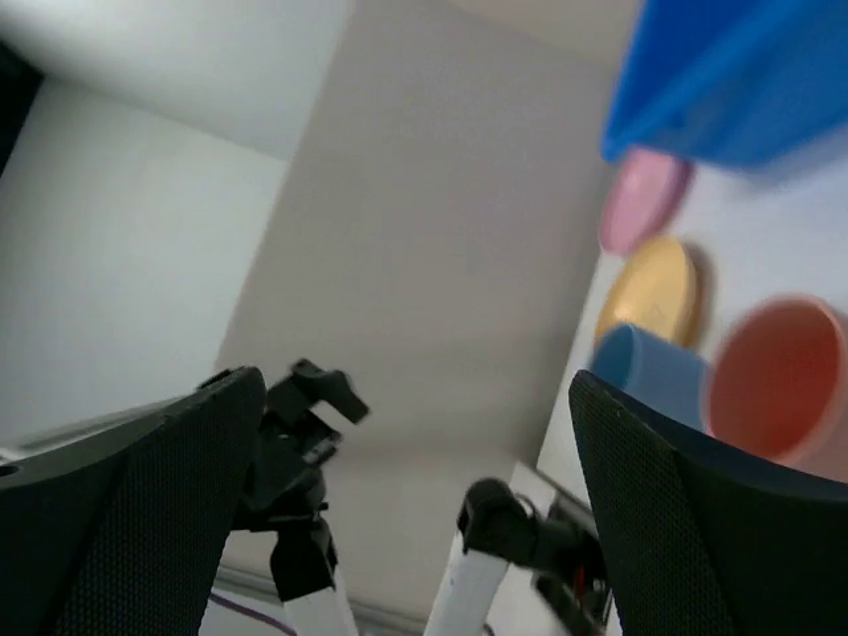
Say someone nudges the small coral red plastic cup at (775, 391) straight away from the middle of the picture. Would it slide right or left? -> Right
To tow the small coral red plastic cup at (775, 391) toward the nearer side edge of the picture, do you pull it right? -> Yes
With the gripper at the image centre, which of its sides is more likely to bump the blue cup at (660, 374), right or left? -> Right
